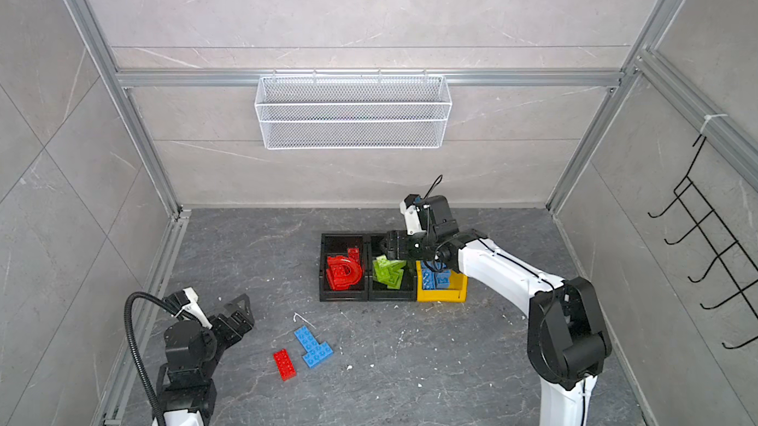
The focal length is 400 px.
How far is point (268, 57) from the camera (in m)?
0.913
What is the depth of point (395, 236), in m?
0.877
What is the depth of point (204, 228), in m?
1.187
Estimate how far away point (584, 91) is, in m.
0.983
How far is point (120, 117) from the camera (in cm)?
98.8
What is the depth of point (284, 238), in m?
1.157
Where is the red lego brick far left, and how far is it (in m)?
(285, 366), 0.894 m
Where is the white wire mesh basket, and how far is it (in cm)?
(398, 116), 90.3 cm
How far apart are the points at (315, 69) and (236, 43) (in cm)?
18.1
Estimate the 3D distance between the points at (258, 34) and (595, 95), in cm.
82.6
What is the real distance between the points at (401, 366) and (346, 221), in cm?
46.3
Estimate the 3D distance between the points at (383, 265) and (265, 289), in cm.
31.8
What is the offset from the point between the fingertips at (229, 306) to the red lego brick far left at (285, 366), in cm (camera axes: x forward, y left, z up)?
4.7, -11.1, -14.2
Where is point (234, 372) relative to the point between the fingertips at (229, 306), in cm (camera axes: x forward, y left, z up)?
5.8, 0.6, -15.8
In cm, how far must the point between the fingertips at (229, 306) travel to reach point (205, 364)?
17.9
